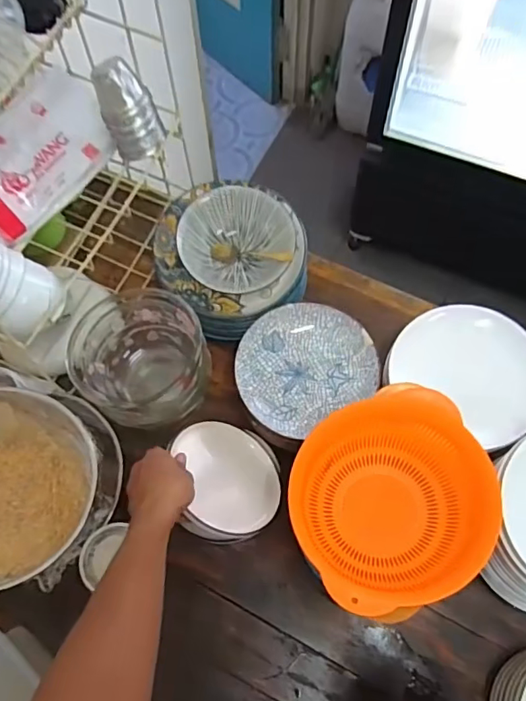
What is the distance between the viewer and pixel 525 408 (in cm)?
71.0

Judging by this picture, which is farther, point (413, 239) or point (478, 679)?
point (413, 239)

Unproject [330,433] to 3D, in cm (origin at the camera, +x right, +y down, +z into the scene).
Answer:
(8.0, 10.5, 61.6)

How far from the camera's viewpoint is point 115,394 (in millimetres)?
748

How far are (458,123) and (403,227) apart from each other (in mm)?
301

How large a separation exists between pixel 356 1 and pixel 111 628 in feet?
6.18

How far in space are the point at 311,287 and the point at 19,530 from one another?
0.56 metres

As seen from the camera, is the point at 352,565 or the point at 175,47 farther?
the point at 175,47

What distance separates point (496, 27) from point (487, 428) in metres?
1.14

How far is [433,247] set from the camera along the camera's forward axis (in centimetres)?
165.7

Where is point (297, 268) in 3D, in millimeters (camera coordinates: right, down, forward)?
(53, -109, 827)

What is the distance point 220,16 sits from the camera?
2056 mm

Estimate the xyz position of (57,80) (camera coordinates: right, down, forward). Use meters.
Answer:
(-0.283, -0.355, 0.819)

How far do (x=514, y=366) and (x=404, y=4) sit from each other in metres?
0.87

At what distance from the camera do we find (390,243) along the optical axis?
1714mm

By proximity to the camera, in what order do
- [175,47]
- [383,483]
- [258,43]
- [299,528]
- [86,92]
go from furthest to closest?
[258,43] > [175,47] > [86,92] > [383,483] > [299,528]

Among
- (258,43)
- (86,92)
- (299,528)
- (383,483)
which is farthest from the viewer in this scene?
(258,43)

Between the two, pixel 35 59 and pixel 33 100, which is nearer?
pixel 35 59

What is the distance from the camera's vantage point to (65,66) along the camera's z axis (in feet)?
2.70

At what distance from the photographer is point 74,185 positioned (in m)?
0.77

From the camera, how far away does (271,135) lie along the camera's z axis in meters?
2.09

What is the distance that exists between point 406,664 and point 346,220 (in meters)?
1.39

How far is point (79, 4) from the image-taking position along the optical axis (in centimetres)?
71.0
